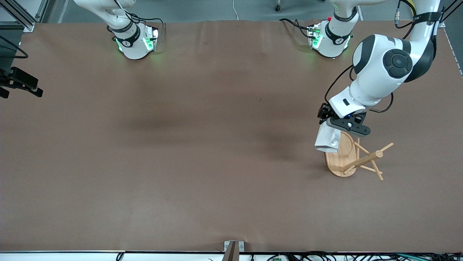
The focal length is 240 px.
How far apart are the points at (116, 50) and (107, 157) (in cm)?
60.5
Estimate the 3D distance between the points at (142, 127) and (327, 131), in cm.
84.4
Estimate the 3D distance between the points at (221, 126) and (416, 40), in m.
0.787
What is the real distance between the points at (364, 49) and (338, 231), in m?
0.735
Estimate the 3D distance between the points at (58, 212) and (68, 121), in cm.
43.0
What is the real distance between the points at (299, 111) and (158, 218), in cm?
81.5
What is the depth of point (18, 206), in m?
1.034
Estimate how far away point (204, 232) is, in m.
0.988
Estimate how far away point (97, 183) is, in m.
1.071
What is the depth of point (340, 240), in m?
0.968
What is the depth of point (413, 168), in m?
1.061
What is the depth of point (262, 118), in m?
1.162
